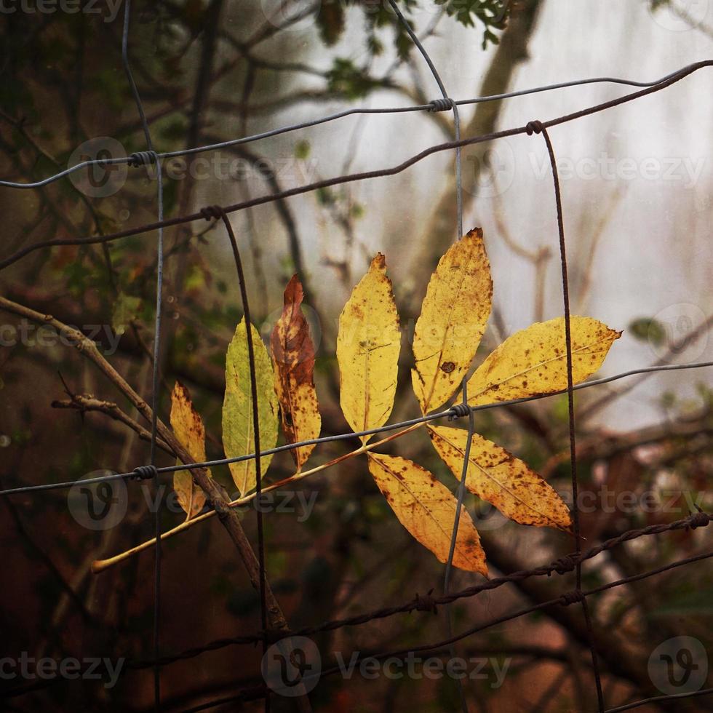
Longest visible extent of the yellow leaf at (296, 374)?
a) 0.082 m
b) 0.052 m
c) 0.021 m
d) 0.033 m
a) 0.082 m

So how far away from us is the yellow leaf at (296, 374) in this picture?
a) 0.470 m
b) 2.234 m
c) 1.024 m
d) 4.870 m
a) 0.470 m

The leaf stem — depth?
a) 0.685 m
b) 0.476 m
b) 0.476 m

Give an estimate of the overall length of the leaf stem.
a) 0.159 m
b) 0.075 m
a) 0.159 m

